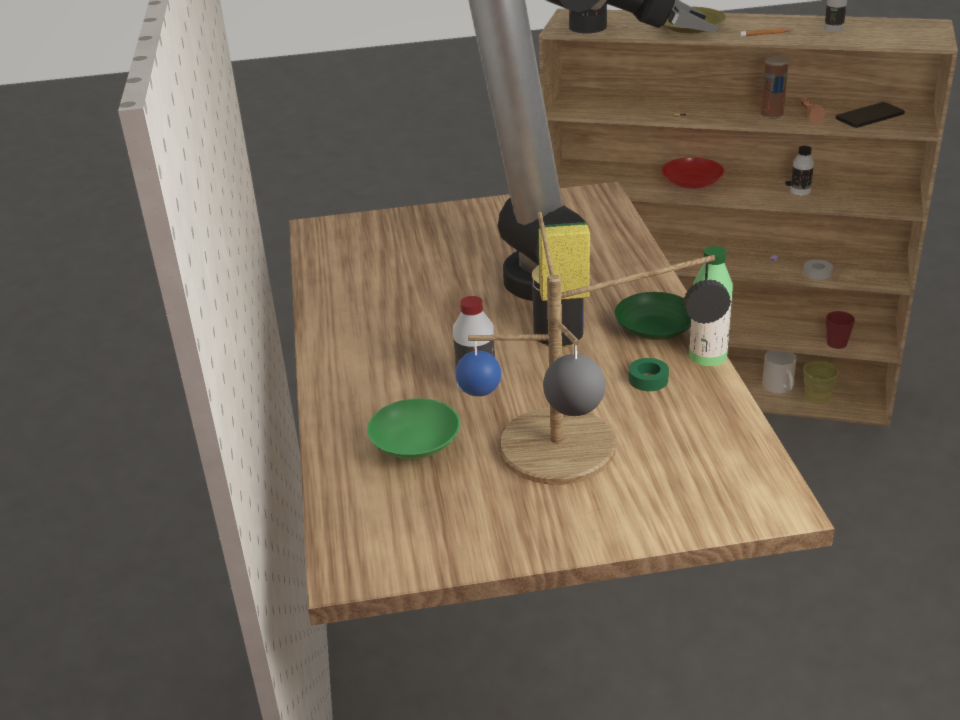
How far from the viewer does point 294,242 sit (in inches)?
79.19

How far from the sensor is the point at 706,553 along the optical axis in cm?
133.1

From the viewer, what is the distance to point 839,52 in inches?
106.39

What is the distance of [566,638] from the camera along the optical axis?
2.44m

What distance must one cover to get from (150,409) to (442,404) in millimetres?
1900

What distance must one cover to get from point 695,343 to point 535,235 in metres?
0.30

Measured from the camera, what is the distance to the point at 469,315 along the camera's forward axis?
5.071 feet

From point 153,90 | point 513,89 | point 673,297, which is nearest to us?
point 153,90

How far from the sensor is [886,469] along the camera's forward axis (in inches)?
112.01

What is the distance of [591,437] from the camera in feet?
4.87

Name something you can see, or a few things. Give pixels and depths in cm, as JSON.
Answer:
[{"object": "ball", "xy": [574, 385], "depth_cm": 119.7}, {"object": "cap", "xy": [707, 301], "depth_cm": 137.2}]

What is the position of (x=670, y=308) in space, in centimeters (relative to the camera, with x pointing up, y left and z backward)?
(7.8, -28.8, -174.3)

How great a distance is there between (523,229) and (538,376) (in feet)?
0.84

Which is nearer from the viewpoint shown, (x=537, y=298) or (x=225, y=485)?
(x=225, y=485)

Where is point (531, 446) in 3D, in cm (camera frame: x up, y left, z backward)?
(-11.1, -6.6, -147.6)

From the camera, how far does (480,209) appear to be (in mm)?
2081

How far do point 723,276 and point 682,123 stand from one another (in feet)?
4.00

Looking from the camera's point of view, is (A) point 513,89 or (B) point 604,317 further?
(B) point 604,317
